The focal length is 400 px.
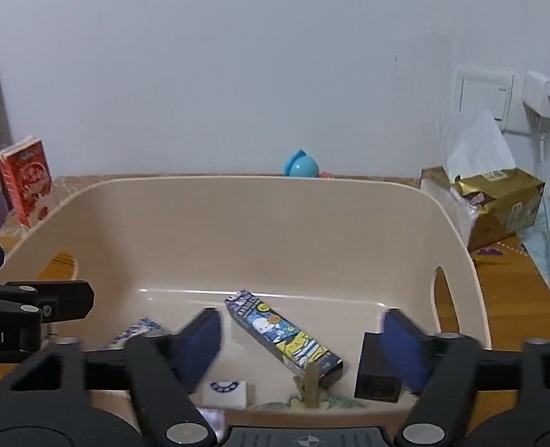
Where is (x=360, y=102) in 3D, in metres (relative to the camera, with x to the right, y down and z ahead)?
(0.117, -0.168, 0.533)

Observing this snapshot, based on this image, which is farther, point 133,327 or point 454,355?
point 133,327

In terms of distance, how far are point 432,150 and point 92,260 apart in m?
0.471

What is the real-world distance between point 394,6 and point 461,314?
1.388ft

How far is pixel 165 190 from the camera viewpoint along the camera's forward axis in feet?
1.080

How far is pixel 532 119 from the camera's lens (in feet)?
1.594

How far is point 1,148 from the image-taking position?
66.1cm

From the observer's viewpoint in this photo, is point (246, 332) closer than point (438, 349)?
No

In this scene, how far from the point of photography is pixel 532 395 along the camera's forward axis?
2.32 inches

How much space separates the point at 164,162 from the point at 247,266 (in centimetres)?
34.5

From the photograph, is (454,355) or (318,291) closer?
(454,355)

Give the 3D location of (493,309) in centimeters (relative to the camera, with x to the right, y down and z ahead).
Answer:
(20.3, 8.1, 33.0)

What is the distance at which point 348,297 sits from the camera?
34.9cm

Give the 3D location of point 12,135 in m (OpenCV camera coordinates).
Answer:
(-0.516, -0.169, 0.647)

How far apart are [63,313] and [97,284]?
0.612ft

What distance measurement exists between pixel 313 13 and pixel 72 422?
531 millimetres

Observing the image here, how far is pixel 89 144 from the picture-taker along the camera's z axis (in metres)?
0.633

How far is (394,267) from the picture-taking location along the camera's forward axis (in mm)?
319

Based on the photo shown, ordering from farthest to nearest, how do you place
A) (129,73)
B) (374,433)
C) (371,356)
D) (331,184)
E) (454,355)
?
(129,73), (331,184), (371,356), (454,355), (374,433)

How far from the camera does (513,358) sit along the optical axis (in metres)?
0.078

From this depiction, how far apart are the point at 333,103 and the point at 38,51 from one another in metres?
0.505

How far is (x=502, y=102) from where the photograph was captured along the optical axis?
1.600 ft

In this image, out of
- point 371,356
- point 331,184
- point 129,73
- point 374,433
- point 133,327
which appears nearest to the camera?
point 374,433
